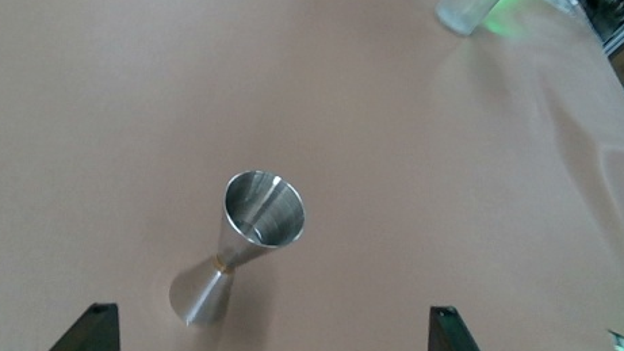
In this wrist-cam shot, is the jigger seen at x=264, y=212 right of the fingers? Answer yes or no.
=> No.
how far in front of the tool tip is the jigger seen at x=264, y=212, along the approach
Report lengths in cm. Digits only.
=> 13.2
